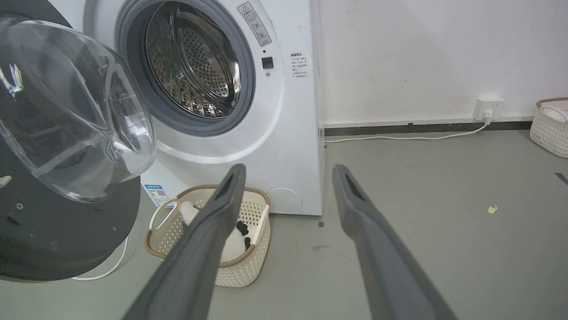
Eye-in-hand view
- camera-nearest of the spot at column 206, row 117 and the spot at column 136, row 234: spot at column 206, row 117
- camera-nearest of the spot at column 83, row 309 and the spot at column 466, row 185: spot at column 83, row 309
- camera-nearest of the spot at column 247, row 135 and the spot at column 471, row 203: spot at column 247, row 135
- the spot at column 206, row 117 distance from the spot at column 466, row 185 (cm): 86.9
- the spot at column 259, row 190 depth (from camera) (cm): 61.8
